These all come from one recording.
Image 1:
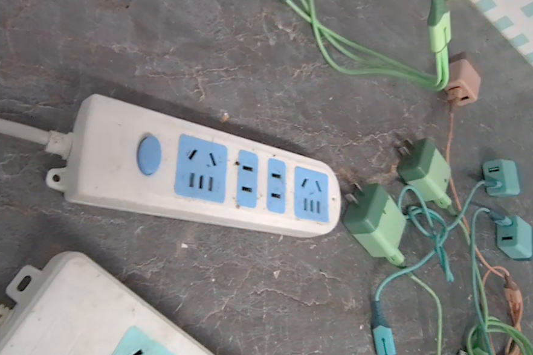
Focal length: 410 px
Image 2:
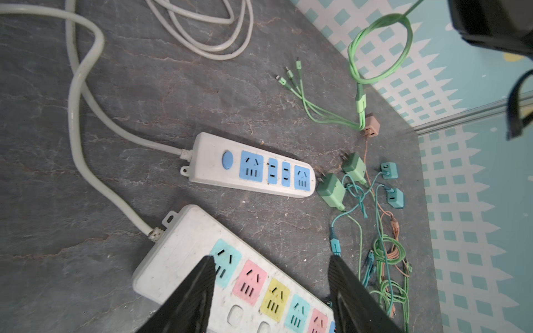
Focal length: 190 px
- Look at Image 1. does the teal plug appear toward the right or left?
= right
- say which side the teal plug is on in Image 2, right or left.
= right
